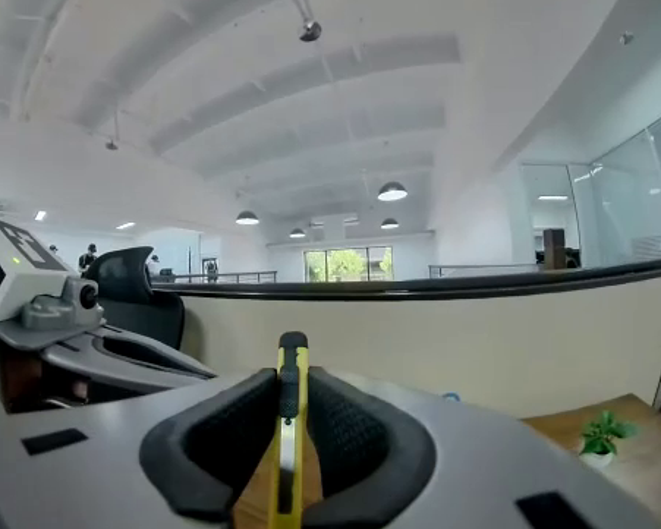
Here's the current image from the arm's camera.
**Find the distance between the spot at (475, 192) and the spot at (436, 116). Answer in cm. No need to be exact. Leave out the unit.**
146

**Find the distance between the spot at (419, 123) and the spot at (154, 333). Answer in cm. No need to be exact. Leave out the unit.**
449

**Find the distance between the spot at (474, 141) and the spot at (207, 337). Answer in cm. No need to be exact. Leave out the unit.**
373

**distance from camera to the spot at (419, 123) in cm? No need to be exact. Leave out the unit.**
345

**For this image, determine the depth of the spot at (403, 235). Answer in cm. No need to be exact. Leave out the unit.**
577

